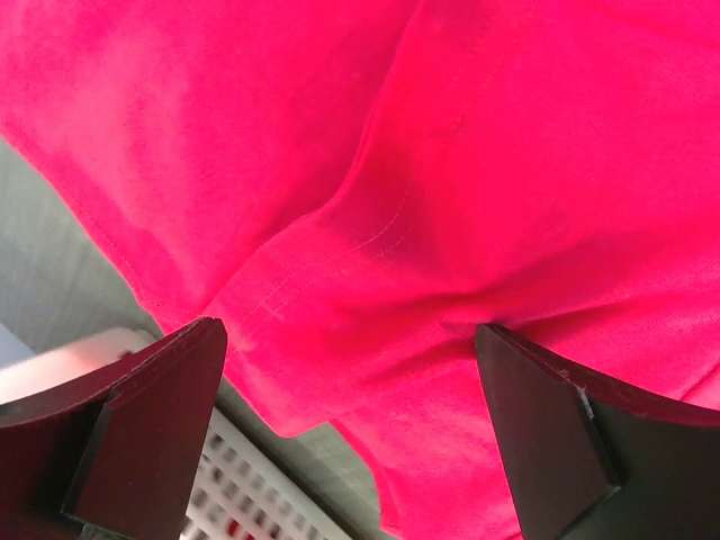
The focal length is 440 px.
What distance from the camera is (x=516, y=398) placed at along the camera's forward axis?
0.371 ft

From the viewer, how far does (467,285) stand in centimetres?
13.7

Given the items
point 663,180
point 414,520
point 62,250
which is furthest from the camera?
point 62,250

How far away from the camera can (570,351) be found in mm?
131

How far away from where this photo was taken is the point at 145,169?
6.48 inches

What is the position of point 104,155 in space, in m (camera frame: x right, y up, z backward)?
(-0.101, 0.046, -0.171)

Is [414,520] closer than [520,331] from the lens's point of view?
No

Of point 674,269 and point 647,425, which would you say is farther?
point 674,269

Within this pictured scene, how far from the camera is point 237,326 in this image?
18.3cm

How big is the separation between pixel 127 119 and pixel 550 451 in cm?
17.0

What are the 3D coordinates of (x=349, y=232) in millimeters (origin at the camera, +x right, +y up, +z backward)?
(-4, 13, -143)

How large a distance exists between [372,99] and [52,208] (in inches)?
7.24

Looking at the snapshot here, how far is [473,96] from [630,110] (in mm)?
36

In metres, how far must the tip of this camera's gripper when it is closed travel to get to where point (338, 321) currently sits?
0.018

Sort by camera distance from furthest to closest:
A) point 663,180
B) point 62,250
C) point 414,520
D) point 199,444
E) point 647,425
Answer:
point 62,250 → point 414,520 → point 199,444 → point 663,180 → point 647,425

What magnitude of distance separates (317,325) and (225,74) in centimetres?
9.3

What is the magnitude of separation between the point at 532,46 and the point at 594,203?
42 millimetres

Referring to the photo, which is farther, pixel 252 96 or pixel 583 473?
pixel 252 96

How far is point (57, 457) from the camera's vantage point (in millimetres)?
65

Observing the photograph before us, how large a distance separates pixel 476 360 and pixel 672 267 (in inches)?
2.47

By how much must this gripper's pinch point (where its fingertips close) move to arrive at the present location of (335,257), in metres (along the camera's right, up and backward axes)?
(-0.005, 0.023, 0.001)

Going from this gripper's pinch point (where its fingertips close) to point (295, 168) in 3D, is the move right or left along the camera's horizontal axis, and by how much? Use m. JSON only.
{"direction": "left", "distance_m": 0.018}

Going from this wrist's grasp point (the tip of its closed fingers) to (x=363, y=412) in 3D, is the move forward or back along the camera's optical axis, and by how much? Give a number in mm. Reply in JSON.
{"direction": "forward", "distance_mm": 34}

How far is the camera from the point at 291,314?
17.1 centimetres

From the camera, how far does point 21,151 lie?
0.626 ft

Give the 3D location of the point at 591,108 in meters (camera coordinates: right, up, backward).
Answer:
(0.055, 0.039, -0.104)

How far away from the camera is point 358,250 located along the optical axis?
14.4 cm
